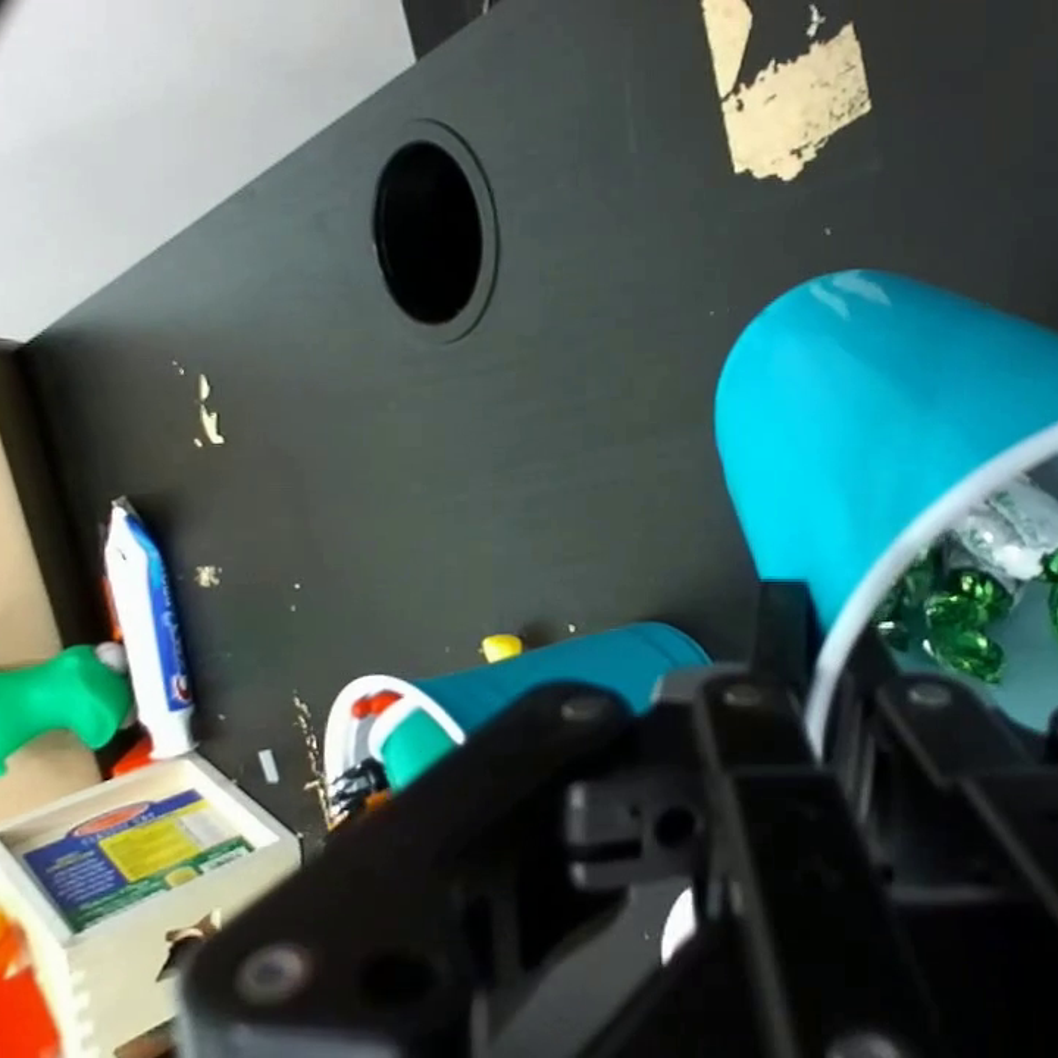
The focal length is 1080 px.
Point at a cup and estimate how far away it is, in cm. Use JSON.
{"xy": [616, 659], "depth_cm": 36.7}
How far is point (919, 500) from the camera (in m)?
0.137
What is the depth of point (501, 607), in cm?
46.3
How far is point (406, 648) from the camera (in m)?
0.524
